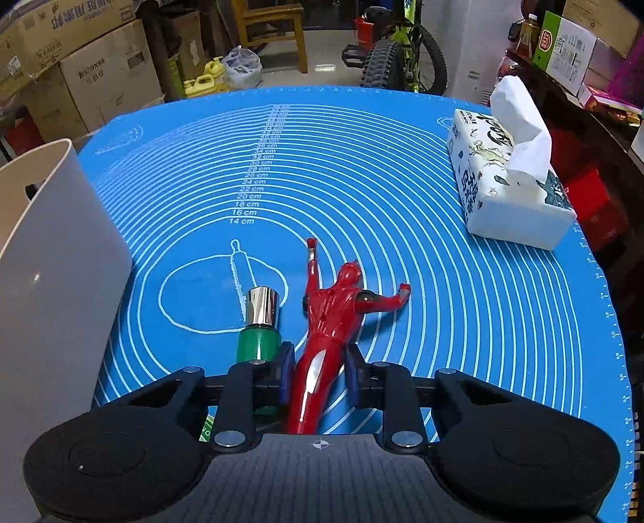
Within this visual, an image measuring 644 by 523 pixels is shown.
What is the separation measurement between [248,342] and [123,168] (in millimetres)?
309

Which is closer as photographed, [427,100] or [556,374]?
[556,374]

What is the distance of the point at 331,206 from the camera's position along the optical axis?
0.243m

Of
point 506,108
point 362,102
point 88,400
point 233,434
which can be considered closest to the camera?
point 233,434

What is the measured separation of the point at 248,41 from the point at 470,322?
6.188 ft

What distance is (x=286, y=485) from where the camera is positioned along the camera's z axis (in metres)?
0.045

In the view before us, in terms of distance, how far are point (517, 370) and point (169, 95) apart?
4.345ft

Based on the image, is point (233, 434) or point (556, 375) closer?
point (233, 434)

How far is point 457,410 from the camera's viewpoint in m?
0.066

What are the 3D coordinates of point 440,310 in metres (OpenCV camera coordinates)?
(0.081, 0.018, 0.192)

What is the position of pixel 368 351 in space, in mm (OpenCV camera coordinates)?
(29, 41, 180)

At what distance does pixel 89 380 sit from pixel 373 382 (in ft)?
0.612

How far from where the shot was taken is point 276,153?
0.944ft

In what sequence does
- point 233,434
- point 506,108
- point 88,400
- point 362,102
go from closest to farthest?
point 233,434
point 88,400
point 506,108
point 362,102

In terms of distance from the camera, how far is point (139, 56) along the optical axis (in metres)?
0.651

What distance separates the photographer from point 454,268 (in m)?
0.208

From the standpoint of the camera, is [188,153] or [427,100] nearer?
[188,153]

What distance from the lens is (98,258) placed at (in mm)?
163

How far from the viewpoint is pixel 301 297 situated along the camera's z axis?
0.201 metres

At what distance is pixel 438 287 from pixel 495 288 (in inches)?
1.88

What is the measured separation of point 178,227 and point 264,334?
0.143 meters

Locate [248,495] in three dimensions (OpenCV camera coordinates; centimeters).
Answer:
(-1.2, 3.7, 4.1)

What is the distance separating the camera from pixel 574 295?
7.52 inches
